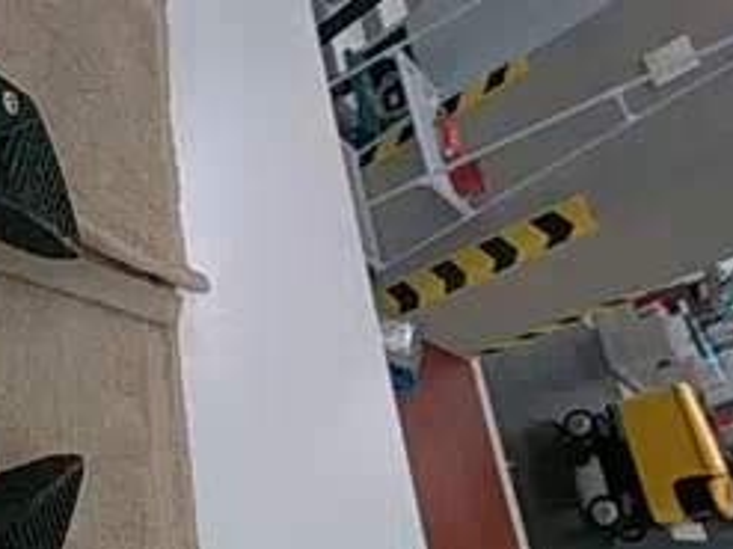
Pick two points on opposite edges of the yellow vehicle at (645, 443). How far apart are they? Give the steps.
Actual size ≈ 71.0 cm
Edge pixels: (634, 398), (667, 525)
Apparent size = sqrt((667 - 634)^2 + (525 - 398)^2) = 131 px
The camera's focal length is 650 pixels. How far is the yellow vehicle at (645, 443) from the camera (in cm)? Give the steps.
Distance = focal length * actual size / apparent size = 650 * 71.0 / 131 = 352.3 cm
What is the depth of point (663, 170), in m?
1.903
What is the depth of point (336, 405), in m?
0.417
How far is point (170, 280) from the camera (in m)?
0.306
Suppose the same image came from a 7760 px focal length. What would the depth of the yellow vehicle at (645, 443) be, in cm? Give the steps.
Distance = focal length * actual size / apparent size = 7760 * 71.0 / 131 = 4205.8 cm
